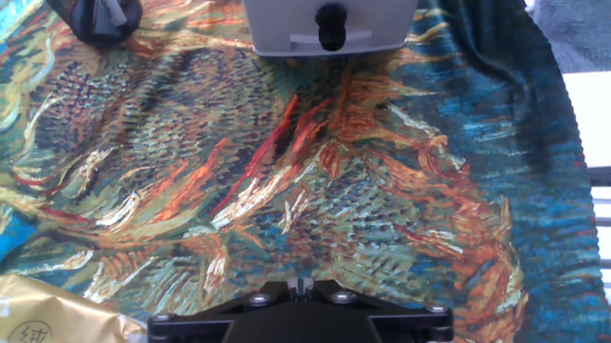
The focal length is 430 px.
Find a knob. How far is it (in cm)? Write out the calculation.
Position in the image: (331, 19)
Opposite edges: (319, 27), (344, 27)
Span in pixels = 344 - 319 = 25 px
Actual span ≈ 2.3 cm
Depth = focal length · actual span / span in pixels = 430 · 2.3 / 25 = 39.6 cm
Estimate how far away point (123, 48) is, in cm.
49.0
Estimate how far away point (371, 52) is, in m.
0.481
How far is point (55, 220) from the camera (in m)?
0.425
